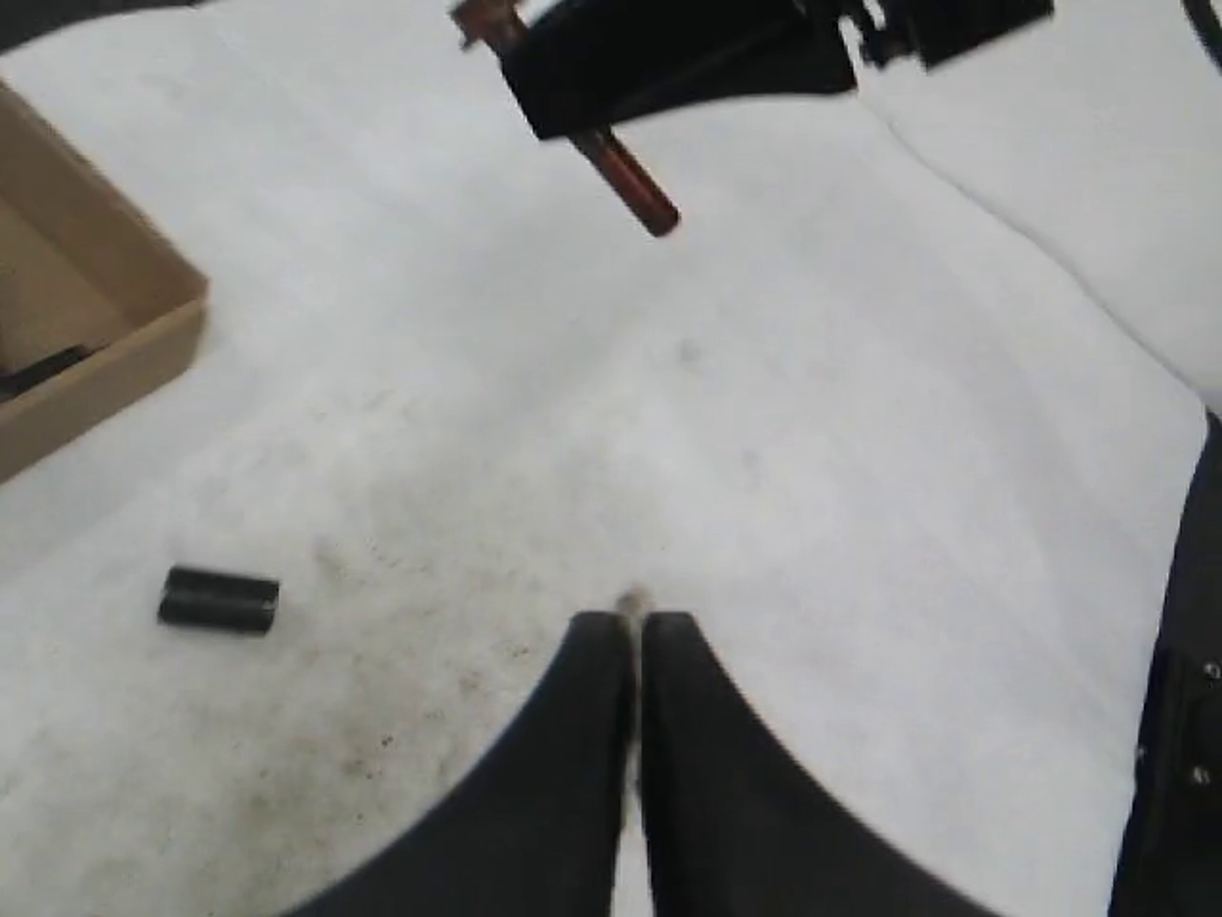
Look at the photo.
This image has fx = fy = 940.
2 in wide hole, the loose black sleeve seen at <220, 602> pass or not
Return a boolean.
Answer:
true
